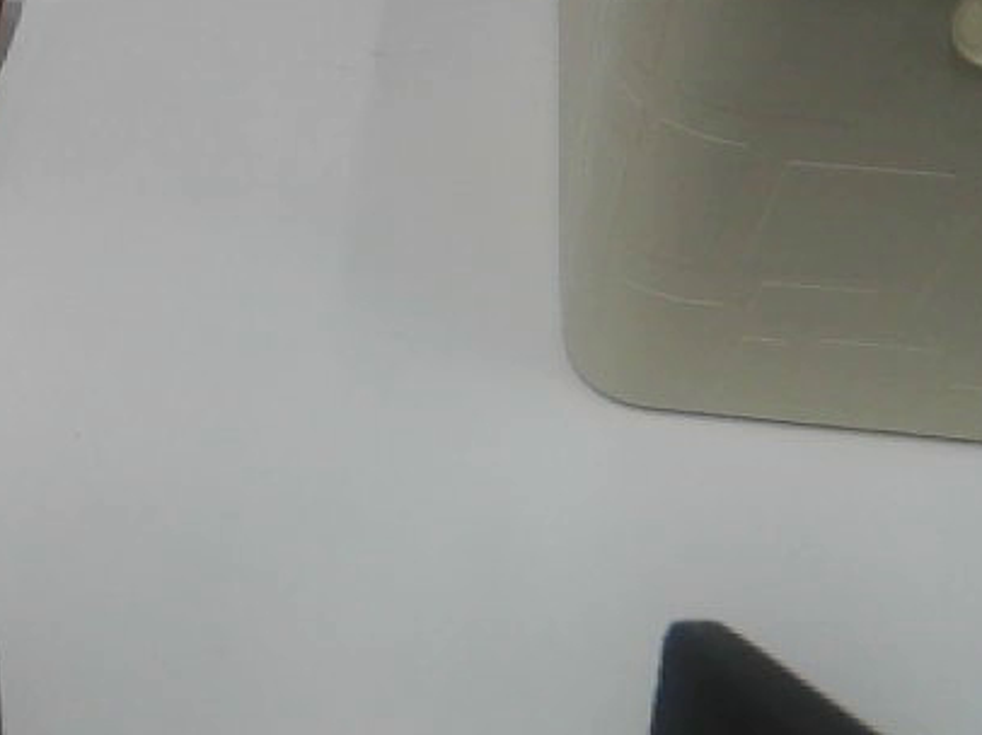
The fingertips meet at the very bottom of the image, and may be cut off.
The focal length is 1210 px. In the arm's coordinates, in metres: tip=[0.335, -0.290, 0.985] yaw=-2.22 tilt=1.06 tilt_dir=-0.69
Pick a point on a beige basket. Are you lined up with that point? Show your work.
Beige basket: pixel (825, 182)
Spot straight below the gripper: below the picture
Offset right in the picture ≈ 0.159 m
Offset up in the picture ≈ 0.220 m
Picture right, in the arm's axes = (cos(yaw), sin(yaw)) = (cos(-2.22), sin(-2.22)) = (-0.605, -0.797)
Picture up, in the arm's axes = (-sin(yaw), cos(yaw)) = (0.797, -0.605)
Move = offset right * picture right + offset up * picture up = 0.159 * (-0.605, -0.797) + 0.220 * (0.797, -0.605) = (0.079, -0.260) m
Target = tip + move = (0.335, -0.290) + (0.079, -0.260) = (0.414, -0.550) m
Length of the move = sqrt(0.079^2 + (-0.260)^2) = 0.272 m
Lined up (within 0.02 m)? 0.272 >= 0.02, so no
